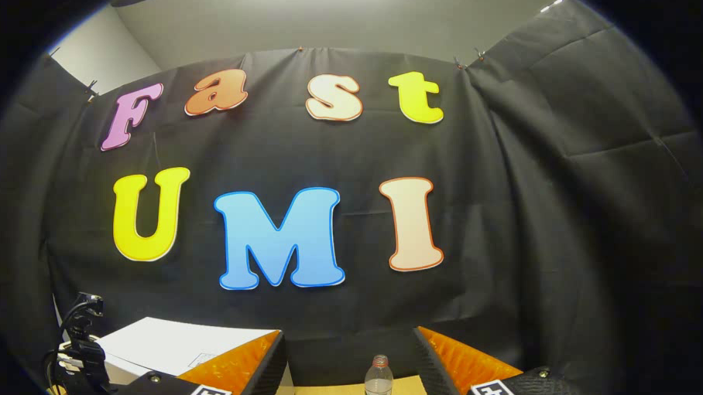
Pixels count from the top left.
Prompt: Quick one: point (485, 227) nearer the lens than point (313, 49)?
Response: Yes.

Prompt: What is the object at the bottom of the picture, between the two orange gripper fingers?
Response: A clear bottle with an orange-brown cap

Prompt: Point (257, 201): less than 30 centimeters from camera?
Response: No.

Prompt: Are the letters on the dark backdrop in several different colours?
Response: Yes, several colours

Prompt: the depth at point (210, 114) (cm)? Use a full sentence.
Response: The scene depth at point (210, 114) is 64.6 centimeters.

Prompt: Can you tell how far the point located at (179, 345) is from the camera (cm)? Use a full sentence.
Response: In this image, the depth of the point located at (179, 345) is roughly 30.7 centimeters.

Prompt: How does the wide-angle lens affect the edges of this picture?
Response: The corners are dark and the scene looks curved toward the edges.

